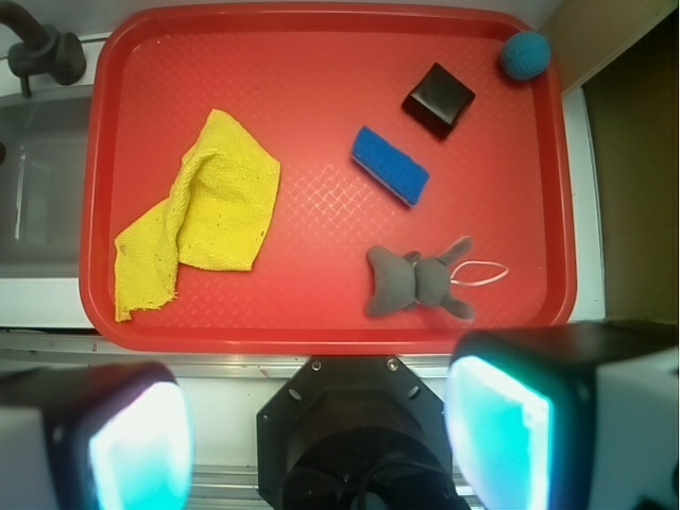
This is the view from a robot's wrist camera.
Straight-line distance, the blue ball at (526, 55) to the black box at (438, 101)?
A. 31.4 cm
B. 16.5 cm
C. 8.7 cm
C
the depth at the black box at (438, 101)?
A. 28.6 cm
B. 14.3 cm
A
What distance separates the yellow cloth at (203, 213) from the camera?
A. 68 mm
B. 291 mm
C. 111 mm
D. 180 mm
B
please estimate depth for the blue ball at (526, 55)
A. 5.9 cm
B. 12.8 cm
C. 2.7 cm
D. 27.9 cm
D
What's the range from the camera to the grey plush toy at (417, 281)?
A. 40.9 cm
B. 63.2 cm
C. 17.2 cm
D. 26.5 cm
D
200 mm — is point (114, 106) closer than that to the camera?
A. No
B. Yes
A
